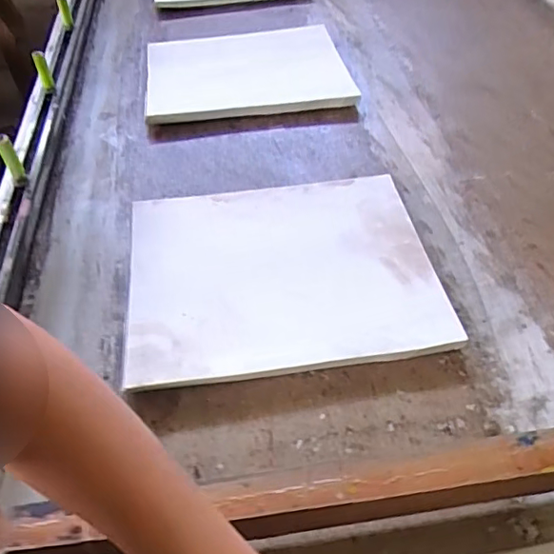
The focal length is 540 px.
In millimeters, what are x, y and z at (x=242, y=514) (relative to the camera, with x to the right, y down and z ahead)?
(-20, 135, 306)

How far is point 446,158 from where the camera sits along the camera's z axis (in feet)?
2.00

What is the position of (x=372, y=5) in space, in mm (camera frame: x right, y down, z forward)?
(160, -454, 895)

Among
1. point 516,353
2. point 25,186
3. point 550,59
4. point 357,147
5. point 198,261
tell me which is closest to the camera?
point 516,353

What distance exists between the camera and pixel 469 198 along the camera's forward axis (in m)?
0.56

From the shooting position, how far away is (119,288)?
493 mm

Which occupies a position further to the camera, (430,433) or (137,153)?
(137,153)

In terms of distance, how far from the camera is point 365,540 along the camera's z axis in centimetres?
34.1

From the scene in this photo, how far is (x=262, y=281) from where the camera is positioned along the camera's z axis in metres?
0.47

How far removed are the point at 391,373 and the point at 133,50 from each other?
2.210ft

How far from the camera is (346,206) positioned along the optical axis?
0.53 metres

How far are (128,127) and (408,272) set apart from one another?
402 mm

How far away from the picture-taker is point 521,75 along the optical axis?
73.1 centimetres

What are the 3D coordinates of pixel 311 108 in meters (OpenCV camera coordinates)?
(0.044, -0.214, 0.679)

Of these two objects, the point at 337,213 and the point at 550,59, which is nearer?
the point at 337,213

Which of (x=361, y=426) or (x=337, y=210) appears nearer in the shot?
(x=361, y=426)

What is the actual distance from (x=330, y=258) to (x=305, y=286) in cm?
4.1

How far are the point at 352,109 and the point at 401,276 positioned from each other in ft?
0.98

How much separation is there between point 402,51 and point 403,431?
60.0 centimetres

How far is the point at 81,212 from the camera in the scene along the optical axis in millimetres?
570

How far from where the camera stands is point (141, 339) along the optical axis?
0.43 m

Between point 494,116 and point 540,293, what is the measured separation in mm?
284

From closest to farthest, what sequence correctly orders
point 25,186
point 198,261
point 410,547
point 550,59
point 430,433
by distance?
point 410,547
point 430,433
point 198,261
point 25,186
point 550,59
